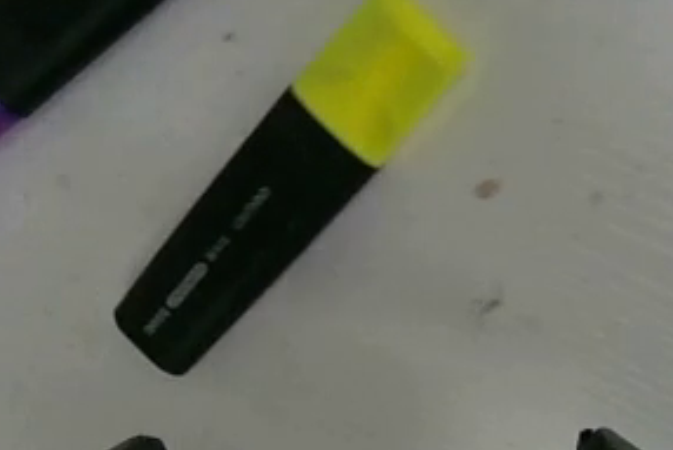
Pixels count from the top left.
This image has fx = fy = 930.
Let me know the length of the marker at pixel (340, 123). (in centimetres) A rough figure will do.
10

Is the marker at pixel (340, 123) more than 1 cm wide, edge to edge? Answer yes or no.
Yes.

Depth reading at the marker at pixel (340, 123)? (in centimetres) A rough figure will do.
20

